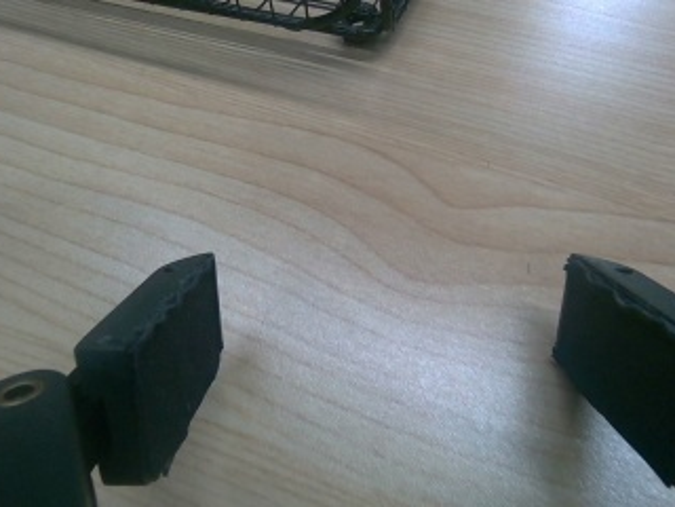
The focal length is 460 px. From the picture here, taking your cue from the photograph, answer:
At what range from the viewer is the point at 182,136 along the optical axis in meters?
0.146

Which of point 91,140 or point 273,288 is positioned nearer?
point 273,288

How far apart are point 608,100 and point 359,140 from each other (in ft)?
0.258

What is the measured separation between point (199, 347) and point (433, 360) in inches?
2.06

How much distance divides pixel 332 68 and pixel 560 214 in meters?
0.088

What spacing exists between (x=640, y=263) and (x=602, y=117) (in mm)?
50

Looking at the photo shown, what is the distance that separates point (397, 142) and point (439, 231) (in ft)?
0.109

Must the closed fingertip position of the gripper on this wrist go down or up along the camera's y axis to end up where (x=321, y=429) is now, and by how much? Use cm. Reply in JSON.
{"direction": "down", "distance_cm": 3.2}

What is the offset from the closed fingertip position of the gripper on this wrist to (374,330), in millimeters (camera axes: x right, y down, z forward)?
(-3, 12, -3)

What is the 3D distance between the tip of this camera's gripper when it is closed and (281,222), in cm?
3.4

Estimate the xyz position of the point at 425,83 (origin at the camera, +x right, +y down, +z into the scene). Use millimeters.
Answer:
(29, -56, 149)

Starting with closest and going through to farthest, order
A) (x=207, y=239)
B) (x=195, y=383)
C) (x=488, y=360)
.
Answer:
(x=195, y=383), (x=488, y=360), (x=207, y=239)

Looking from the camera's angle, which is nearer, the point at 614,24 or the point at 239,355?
the point at 239,355

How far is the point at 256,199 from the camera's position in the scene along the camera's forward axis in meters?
0.132

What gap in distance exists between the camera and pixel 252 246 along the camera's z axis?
12.4 centimetres

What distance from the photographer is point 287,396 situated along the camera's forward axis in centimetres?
10.3

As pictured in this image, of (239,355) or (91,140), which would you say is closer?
(239,355)

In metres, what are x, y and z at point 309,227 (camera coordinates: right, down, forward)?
(-0.008, -0.007, 0.125)

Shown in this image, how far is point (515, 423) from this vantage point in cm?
9.7

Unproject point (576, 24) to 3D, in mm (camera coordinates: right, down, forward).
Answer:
(85, -81, 159)

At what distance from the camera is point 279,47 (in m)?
0.165

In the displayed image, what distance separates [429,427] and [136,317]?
64 millimetres

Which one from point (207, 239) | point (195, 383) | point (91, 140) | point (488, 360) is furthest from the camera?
point (91, 140)

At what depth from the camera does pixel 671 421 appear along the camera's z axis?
62mm

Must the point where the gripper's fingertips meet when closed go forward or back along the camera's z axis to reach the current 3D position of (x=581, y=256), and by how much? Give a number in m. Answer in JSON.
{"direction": "back", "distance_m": 0.028}

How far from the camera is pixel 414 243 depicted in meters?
0.120

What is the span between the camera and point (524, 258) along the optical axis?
0.115 metres
